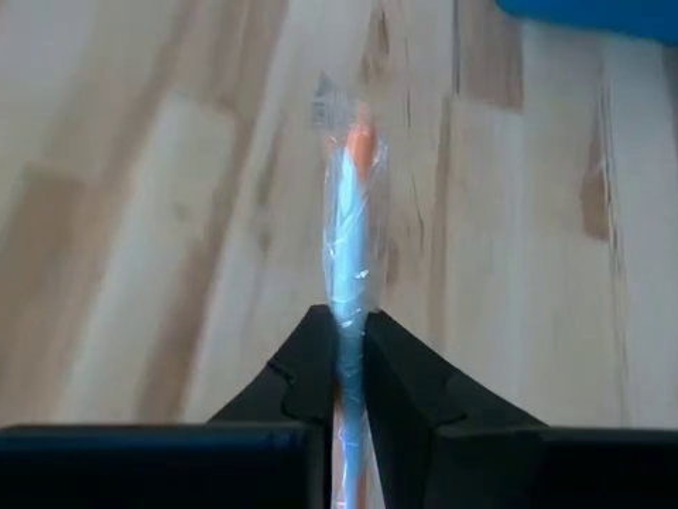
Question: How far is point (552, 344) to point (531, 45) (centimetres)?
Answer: 16.9 cm

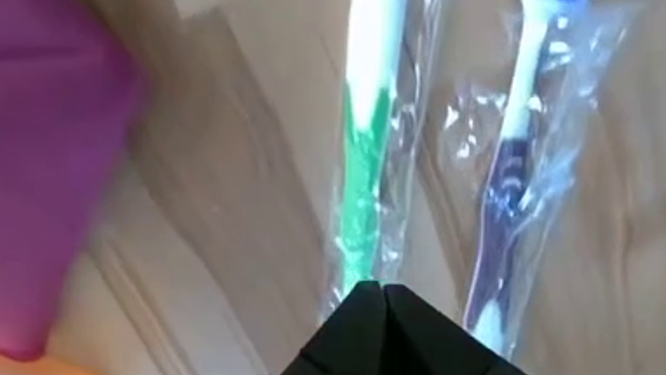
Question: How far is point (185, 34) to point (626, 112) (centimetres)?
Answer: 12.8 cm

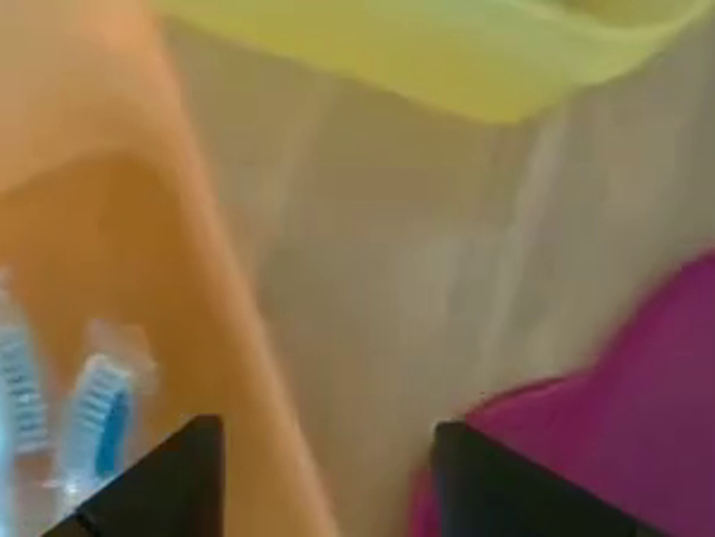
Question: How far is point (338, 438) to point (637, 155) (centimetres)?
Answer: 10.8 cm

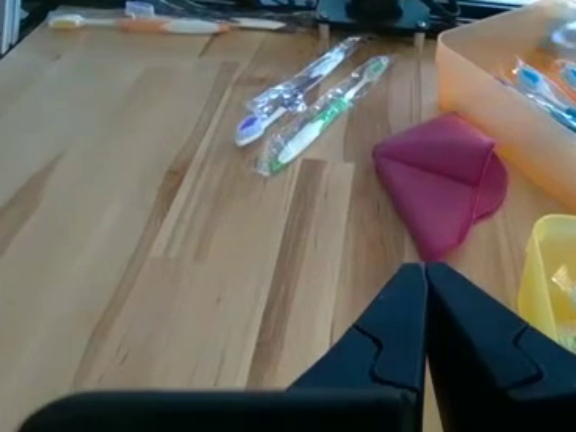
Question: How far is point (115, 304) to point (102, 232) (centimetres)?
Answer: 6.4 cm

